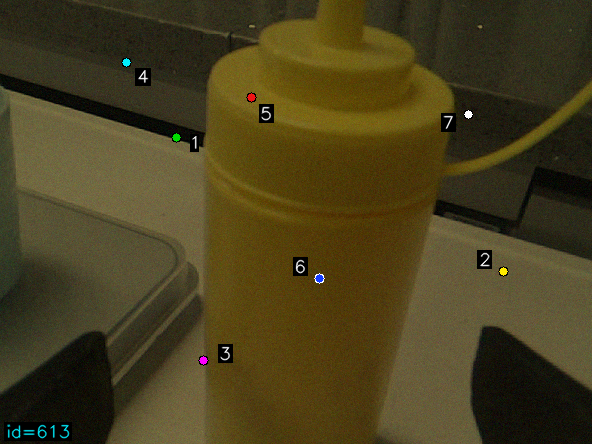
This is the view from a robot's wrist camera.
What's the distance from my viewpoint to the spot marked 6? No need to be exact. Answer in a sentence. The distance between the camera and the spot marked 6 comes out to 5 inches.
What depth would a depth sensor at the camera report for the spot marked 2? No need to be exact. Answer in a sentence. The range from the camera to the spot marked 2 is 14 inches.
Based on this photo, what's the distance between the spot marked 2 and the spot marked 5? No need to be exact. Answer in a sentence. The vector from the spot marked 2 to the spot marked 5 has a length of 11 inches.
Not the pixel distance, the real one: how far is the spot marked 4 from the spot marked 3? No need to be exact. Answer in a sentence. The Euclidean distance from the spot marked 4 to the spot marked 3 measures 11 inches.
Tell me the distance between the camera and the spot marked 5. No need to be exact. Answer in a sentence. In camera coordinates, the spot marked 5 has a depth of 5 inches.
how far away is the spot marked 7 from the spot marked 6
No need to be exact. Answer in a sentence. The real-world distance between the spot marked 6 and the spot marked 7 is approximately 10 inches.
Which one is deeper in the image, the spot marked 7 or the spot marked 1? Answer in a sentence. Between the spot marked 1 and the spot marked 7, the more distant from the lens is the spot marked 1.
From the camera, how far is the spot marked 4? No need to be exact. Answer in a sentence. From the lens, the spot marked 4 is about 18 inches away.
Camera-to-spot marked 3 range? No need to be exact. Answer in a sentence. Relative to the camera, the spot marked 3 sits at a depth of 11 inches.
